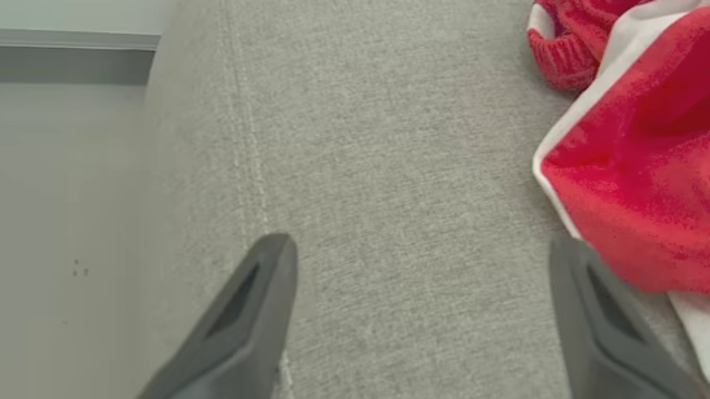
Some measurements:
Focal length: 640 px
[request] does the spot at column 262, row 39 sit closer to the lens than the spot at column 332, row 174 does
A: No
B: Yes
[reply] A
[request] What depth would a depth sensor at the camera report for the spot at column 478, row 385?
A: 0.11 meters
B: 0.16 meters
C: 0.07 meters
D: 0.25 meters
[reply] B
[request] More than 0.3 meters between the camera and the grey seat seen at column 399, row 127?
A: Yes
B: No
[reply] B
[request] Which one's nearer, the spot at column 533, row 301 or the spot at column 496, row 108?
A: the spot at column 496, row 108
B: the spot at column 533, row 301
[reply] B
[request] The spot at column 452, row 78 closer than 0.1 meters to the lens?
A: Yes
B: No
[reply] B
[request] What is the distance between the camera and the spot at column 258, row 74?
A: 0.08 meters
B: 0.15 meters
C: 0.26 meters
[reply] C
